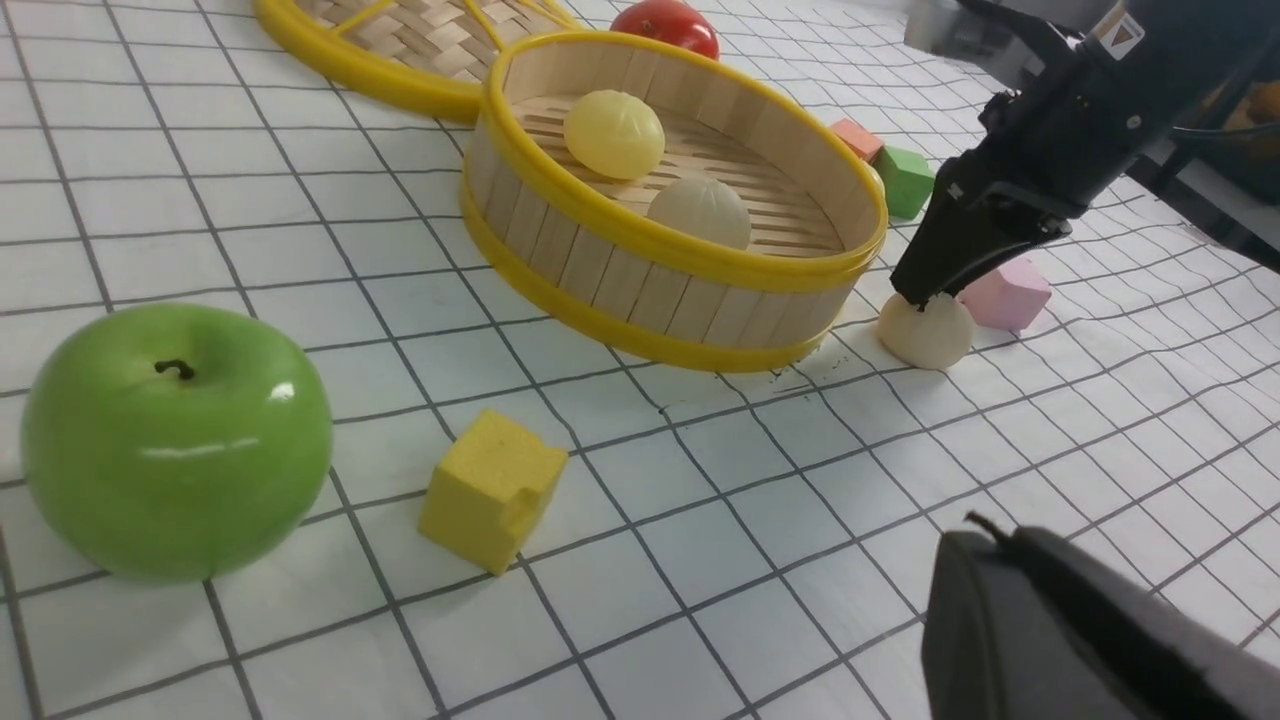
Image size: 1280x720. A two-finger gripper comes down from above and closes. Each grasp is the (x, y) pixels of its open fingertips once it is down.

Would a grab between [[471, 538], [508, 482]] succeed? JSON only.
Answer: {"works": false, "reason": "too_narrow"}

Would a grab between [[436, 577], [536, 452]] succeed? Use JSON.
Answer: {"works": true}

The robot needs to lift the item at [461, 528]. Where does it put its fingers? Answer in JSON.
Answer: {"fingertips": [[418, 468], [560, 546]]}

